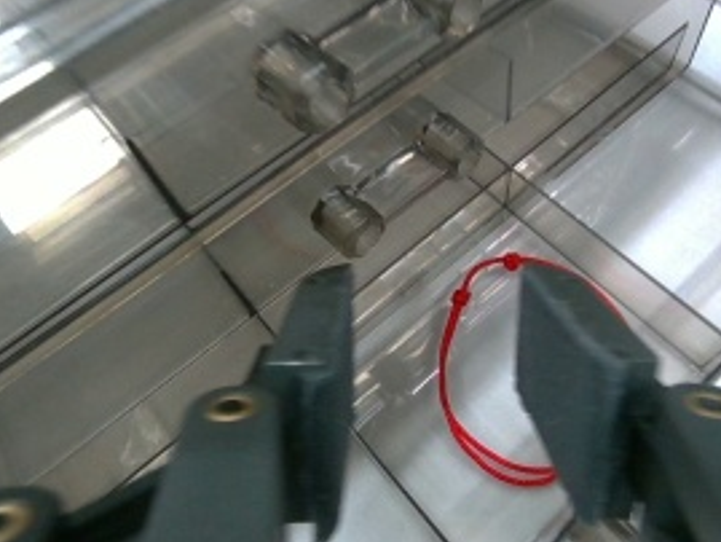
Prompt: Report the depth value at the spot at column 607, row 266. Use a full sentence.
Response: Looking through the camera, the spot at column 607, row 266 is about 6.0 inches away.

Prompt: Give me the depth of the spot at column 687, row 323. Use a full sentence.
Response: The range from the camera to the spot at column 687, row 323 is 5.6 inches.

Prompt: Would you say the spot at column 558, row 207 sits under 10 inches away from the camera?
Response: yes

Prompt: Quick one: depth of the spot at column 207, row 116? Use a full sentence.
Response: From the viewpoint of this photo, the spot at column 207, row 116 is 3.2 inches away.

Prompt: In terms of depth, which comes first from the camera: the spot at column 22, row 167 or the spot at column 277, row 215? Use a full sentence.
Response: Of the two, the spot at column 22, row 167 and the spot at column 277, row 215, the one nearest the camera is the spot at column 22, row 167.

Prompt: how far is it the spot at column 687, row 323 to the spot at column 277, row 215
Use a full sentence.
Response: The spot at column 687, row 323 and the spot at column 277, row 215 are 4.2 inches apart.

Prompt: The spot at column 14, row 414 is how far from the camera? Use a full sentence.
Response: The spot at column 14, row 414 has a depth from the camera of 3.7 inches.

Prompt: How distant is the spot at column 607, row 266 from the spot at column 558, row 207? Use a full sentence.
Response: The direct distance between the spot at column 558, row 207 and the spot at column 607, row 266 works out to 0.9 inches.

